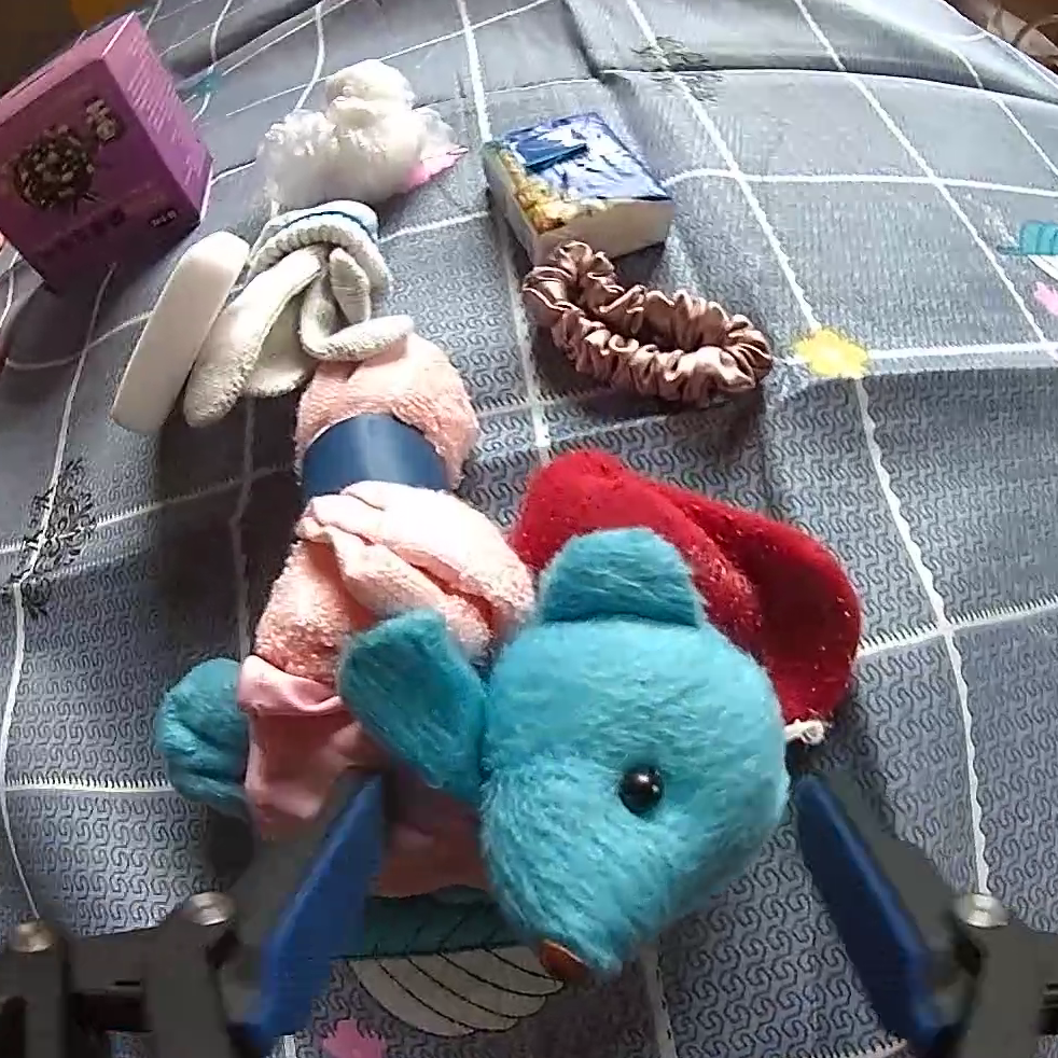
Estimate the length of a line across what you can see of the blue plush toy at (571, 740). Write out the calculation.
Real span ≈ 5.3 cm
Opposite edges: (479, 810), (717, 630)
Span in pixels = √((717 − 479)² + (810 − 630)²) = 298 px
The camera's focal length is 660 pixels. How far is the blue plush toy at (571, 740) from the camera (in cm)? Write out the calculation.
Depth = focal length × real span ÷ span in pixels = 660 × 5.3 ÷ 298 = 11.7 cm
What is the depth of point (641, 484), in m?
0.16
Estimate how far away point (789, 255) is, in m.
0.23
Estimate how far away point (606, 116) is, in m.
0.26
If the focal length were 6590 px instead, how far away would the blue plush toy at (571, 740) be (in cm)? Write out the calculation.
Depth = focal length × real span ÷ span in pixels = 6590 × 5.3 ÷ 298 = 117.2 cm
